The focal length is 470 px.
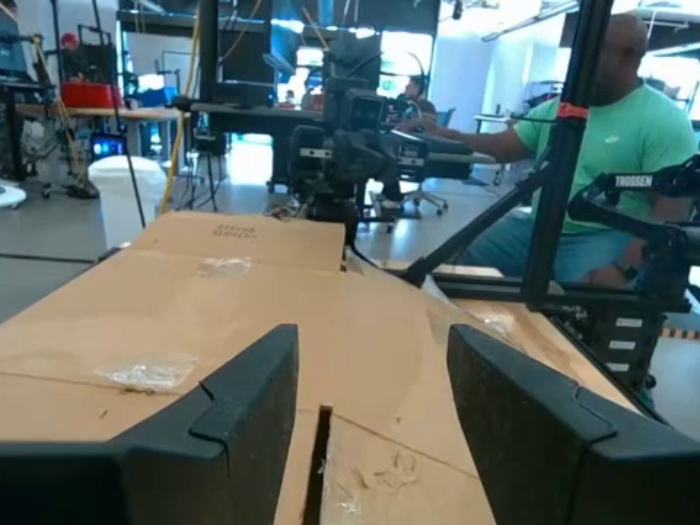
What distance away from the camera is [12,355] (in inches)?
12.43

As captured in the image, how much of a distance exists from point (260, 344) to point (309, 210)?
2.108 ft

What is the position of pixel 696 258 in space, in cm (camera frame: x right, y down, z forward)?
(61.1, -0.6, 84.5)

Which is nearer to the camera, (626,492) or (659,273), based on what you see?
(626,492)

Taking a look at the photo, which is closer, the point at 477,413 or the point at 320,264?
the point at 477,413

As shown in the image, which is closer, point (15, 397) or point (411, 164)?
point (15, 397)

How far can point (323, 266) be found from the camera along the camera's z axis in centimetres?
56.7

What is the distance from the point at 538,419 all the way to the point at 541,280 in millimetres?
841

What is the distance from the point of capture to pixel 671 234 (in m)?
0.838

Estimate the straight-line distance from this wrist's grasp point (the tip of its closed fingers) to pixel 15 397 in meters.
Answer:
0.273

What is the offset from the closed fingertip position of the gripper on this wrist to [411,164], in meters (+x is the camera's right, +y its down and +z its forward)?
(0.077, -0.154, 0.539)

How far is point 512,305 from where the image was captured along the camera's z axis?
844 mm

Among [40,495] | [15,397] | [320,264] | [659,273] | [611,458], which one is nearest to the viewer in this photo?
[40,495]

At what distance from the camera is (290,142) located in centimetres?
58.9

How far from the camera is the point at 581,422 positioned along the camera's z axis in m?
0.063

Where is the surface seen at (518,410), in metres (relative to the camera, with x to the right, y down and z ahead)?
(0.027, 0.024, 0.076)

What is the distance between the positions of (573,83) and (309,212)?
0.462m

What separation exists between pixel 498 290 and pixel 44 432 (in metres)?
0.752

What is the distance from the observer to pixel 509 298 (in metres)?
0.861

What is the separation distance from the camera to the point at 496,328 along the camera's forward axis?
721mm

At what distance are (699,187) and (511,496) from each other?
85.9cm

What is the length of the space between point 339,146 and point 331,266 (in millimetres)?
151

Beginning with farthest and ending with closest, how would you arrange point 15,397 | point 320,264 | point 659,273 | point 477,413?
point 659,273 → point 320,264 → point 15,397 → point 477,413

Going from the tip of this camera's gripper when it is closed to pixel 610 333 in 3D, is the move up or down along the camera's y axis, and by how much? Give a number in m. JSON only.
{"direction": "down", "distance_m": 0.110}

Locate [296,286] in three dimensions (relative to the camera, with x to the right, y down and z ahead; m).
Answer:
(-0.056, 0.025, 0.494)

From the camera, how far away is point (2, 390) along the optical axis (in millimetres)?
279

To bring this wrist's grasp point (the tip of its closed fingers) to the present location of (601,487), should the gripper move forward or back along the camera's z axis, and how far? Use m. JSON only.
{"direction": "back", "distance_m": 0.053}
